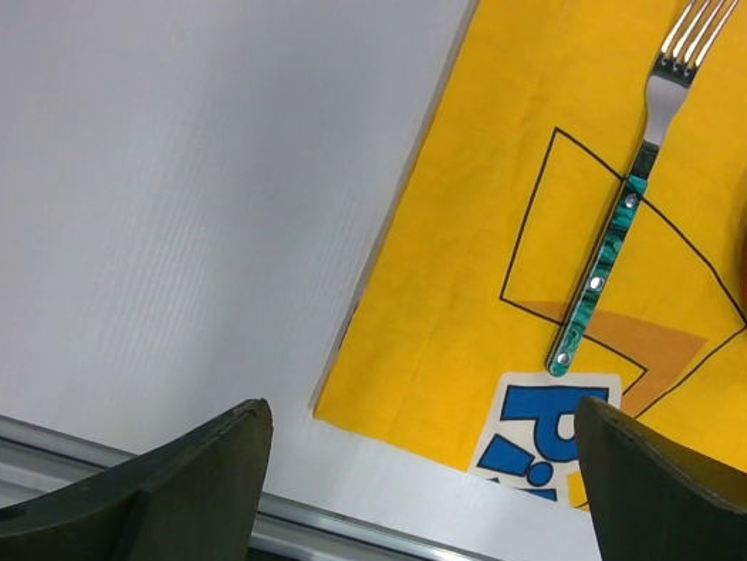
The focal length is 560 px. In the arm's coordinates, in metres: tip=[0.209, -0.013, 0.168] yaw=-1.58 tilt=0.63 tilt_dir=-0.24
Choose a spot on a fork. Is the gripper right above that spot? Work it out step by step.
Fork: at (686, 46)
Going straight down, the gripper lands at: (377, 306)
Offset right in the image ≈ 0.159 m
Offset up in the image ≈ 0.130 m
Image right, in the arm's axes = (cos(yaw), sin(yaw)) = (cos(-1.58), sin(-1.58)) = (-0.009, -1.000)
Image up, in the arm's axes = (-sin(yaw), cos(yaw)) = (1.000, -0.009)
Move = offset right × image right + offset up × image up = 0.159 × (-0.009, -1.000) + 0.130 × (1.000, -0.009) = (0.129, -0.160) m
New position = tip + move = (0.209, -0.013) + (0.129, -0.160) = (0.338, -0.173) m
Distance to move = √(0.129² + (-0.160)²) = 0.206 m
Lined up (within 0.02 m)? 0.206 ≥ 0.02, so no
